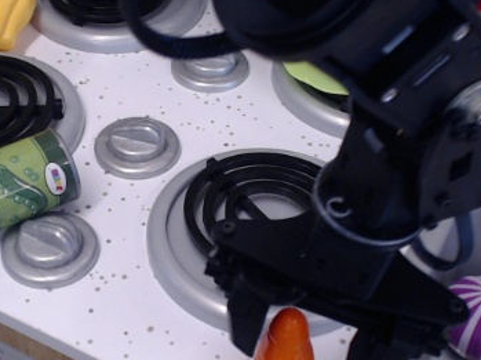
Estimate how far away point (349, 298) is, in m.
0.315
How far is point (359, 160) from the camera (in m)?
0.269
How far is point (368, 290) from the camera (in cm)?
30.8
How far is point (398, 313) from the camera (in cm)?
31.6
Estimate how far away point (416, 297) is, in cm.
31.8
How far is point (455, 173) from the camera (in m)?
0.254
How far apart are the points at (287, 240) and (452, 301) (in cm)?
6.6
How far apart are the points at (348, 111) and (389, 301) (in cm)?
8.1
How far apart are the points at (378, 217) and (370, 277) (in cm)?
4.0
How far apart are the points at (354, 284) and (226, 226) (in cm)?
5.5
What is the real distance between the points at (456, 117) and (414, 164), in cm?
3.2
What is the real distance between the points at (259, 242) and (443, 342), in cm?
8.2
